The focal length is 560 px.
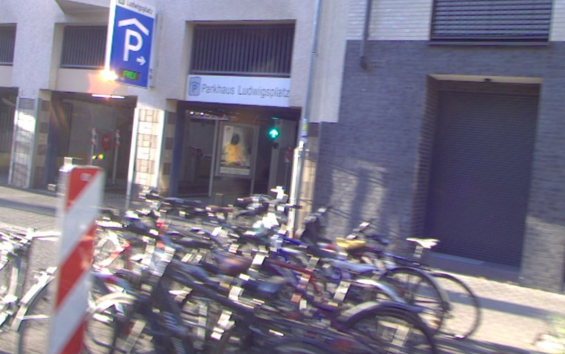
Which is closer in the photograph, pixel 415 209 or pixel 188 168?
pixel 415 209

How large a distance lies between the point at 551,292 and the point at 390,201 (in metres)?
2.67

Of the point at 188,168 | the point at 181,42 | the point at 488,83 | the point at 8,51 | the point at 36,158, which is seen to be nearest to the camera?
the point at 488,83

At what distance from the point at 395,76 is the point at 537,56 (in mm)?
2146

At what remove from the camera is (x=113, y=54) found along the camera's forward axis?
10.8 metres

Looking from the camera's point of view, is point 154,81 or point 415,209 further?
point 154,81

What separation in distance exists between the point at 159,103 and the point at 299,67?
10.9 ft

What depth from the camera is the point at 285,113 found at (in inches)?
446

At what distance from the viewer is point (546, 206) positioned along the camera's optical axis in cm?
759

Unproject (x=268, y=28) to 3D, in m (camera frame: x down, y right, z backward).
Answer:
(-3.04, -0.29, -11.97)

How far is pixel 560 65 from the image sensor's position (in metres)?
7.52

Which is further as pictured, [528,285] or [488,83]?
[488,83]

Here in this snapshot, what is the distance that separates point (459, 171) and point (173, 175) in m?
5.92

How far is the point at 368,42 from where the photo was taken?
906cm

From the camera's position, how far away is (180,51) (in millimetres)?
11363

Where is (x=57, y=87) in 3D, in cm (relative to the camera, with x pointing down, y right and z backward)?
(-200, -519, -1357)

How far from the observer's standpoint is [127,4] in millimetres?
10918

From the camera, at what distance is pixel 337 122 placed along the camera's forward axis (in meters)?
9.45

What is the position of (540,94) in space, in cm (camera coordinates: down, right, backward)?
(-120, 391, -819)

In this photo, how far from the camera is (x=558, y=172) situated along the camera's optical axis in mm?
7528

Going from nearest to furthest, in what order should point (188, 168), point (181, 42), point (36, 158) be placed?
1. point (181, 42)
2. point (36, 158)
3. point (188, 168)

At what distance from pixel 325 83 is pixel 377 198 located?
2106 millimetres

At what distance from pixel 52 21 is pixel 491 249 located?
10845 millimetres
